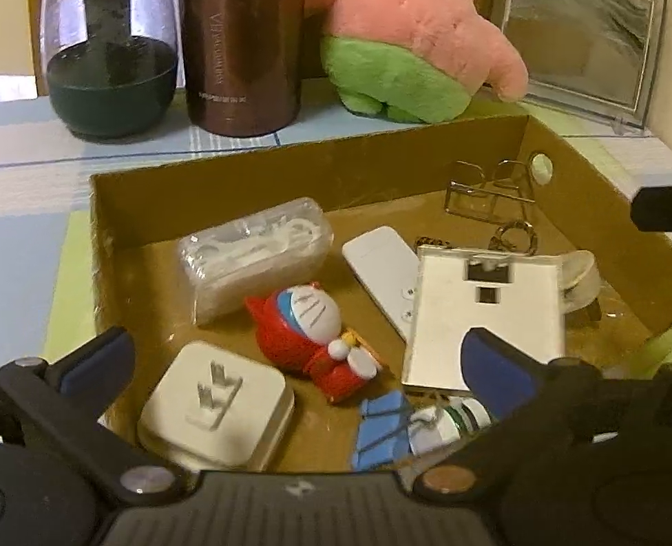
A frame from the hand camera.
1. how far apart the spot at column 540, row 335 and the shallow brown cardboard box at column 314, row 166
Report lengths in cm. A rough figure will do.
18
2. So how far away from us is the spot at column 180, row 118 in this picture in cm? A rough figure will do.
45
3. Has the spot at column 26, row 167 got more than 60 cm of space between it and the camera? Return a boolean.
false
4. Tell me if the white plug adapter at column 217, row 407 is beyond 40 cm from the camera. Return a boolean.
false
